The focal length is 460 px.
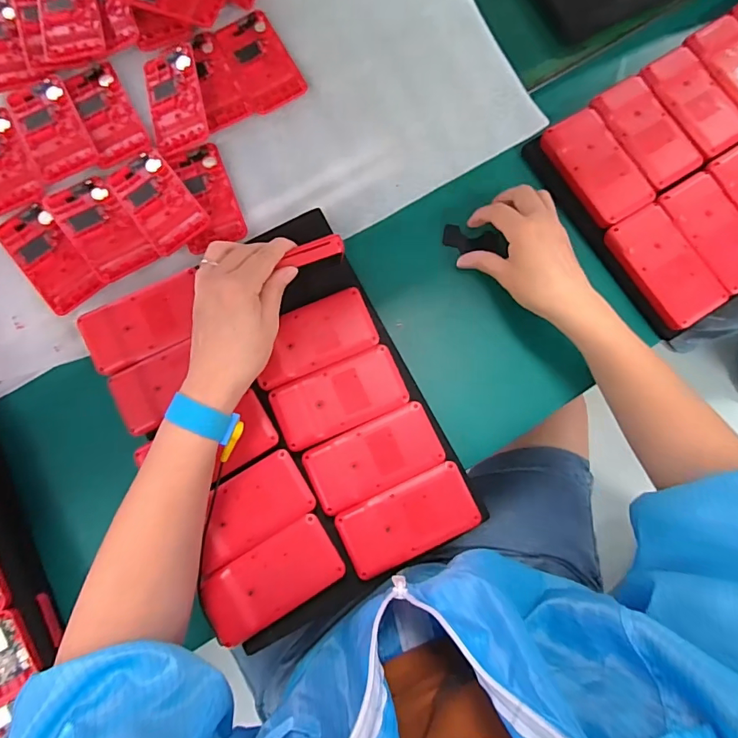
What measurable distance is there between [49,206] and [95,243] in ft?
0.221

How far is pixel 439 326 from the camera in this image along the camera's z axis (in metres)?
0.455

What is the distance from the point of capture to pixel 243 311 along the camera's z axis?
1.122ft

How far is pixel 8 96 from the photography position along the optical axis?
48.2cm

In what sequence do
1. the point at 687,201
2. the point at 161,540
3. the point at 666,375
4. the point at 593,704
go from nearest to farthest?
the point at 593,704
the point at 161,540
the point at 666,375
the point at 687,201

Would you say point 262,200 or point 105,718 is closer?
point 105,718

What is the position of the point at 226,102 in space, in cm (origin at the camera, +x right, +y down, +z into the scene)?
(-15.1, -28.3, 48.5)

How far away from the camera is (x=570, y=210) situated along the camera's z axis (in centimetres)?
47.8

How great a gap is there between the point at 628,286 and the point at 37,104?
64.4cm

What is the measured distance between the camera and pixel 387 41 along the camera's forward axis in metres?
0.480

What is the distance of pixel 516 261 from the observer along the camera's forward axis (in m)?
0.422

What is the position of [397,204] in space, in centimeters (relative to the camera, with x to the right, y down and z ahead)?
(2.9, -16.8, 46.4)

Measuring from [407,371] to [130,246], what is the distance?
300mm

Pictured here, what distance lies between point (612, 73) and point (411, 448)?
0.481 metres

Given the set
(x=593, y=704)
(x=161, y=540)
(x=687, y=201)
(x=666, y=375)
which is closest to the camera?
(x=593, y=704)

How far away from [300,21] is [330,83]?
8.1 cm

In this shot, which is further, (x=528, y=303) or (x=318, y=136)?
(x=318, y=136)

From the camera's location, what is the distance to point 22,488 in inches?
16.61

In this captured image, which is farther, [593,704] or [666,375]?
[666,375]

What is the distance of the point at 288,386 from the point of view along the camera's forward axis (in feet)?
1.376

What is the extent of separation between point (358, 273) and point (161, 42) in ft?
1.115

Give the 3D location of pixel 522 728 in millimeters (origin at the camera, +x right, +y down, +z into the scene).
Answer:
(69, 162, 205)

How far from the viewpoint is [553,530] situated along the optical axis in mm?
591
